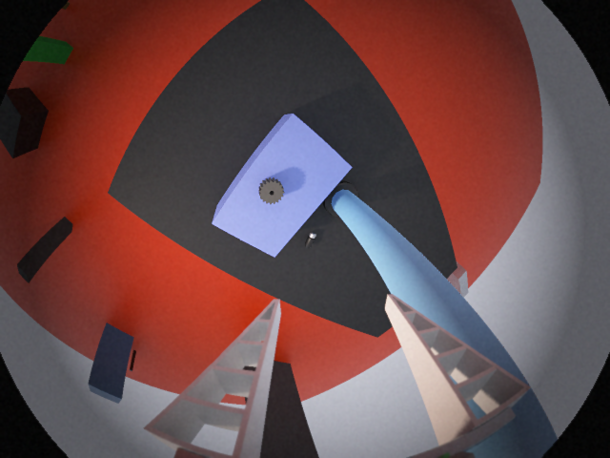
Query: Give me the depth of the spot at pixel (127, 126).
[A] 47 cm [B] 182 cm [C] 73 cm [D] 115 cm
Result: C
Query: Could you figure out which of the plug at (310, 239) and the gear at (271, 186) is farther away?
[A] the plug [B] the gear
Result: A
Query: How far from the camera would you say the box at (299, 178) is?
[A] 168 cm [B] 77 cm [C] 35 cm
Result: C
